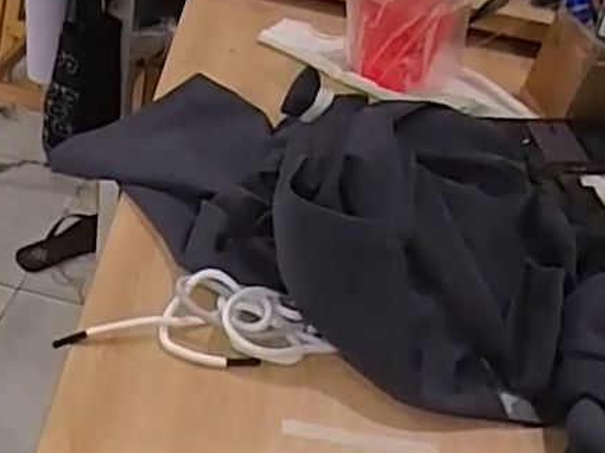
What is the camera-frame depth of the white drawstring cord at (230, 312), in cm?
56.3
